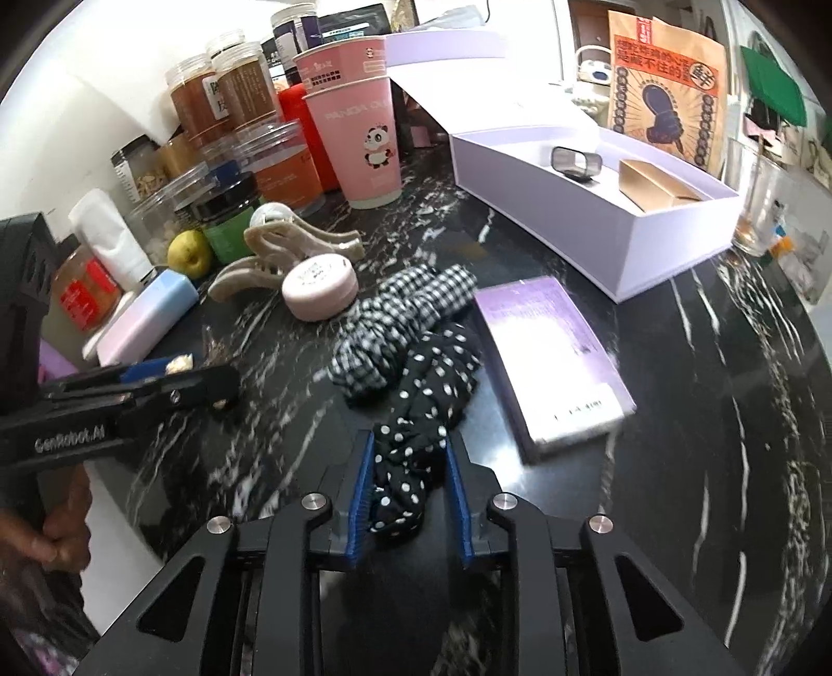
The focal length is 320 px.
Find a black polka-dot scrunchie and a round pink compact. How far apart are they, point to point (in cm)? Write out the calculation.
Black polka-dot scrunchie: at (437, 384), depth ~ 12.7 cm
Round pink compact: at (322, 285), depth ~ 18.7 cm
Gap across the image ~ 8.4 cm
Depth gap = 18.7 - 12.7 = 6.0 cm
Straight-line distance = sqrt(gap across the image**2 + depth gap**2) = sqrt(8.4**2 + 6.0**2) = 10.3 cm
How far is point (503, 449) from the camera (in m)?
0.126
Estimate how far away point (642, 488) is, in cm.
9.9
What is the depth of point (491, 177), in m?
0.240
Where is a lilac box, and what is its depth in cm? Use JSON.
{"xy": [564, 393], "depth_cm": 11.9}
